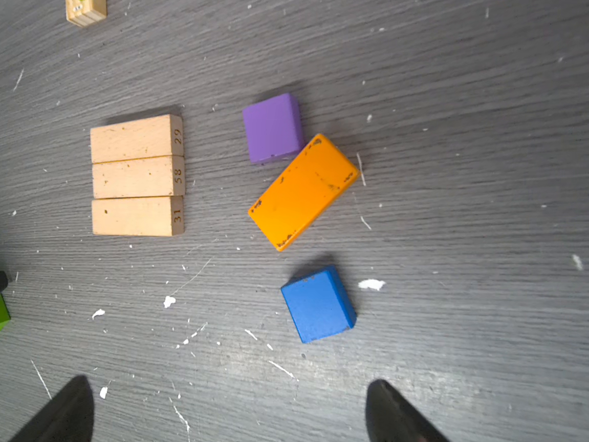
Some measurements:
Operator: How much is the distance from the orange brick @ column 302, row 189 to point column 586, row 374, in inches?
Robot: 5.4
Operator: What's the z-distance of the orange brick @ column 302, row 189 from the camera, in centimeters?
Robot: 18.7
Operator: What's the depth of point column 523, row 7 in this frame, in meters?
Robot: 0.166
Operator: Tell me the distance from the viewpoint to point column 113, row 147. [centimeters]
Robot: 22.4
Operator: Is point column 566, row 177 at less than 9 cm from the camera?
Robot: No
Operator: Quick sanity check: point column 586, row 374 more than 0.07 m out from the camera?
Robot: Yes
